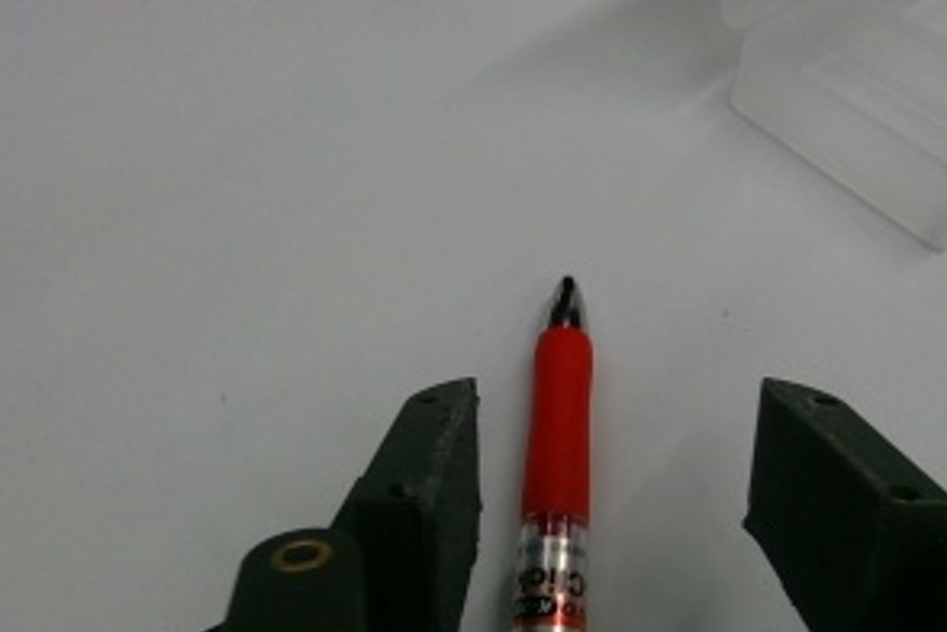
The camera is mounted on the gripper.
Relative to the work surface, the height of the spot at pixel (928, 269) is 0 centimeters.
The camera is 12 centimeters above the work surface.
